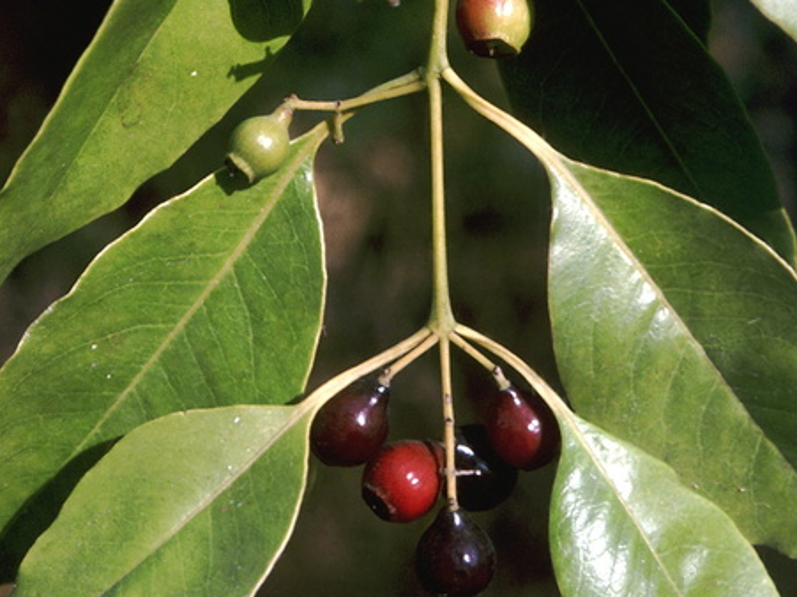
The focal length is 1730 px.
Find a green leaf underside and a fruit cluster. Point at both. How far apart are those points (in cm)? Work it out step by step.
Green leaf underside: at (140, 359), depth: about 19.7 cm
Fruit cluster: at (428, 472), depth: about 20.1 cm
Offset in the image plane: about 3.5 cm
Depth offset = 20.1 - 19.7 = 0.4 cm
Distance = sqrt(offset in the image plane^2 + depth offset^2) = sqrt(3.5^2 + 0.4^2) = 3.5 cm
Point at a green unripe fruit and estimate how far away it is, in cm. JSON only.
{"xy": [260, 145], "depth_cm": 19.2}
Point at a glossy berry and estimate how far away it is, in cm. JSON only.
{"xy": [455, 557], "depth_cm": 19.6}
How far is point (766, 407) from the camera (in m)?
0.193
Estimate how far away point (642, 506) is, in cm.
19.1
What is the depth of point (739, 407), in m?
0.194
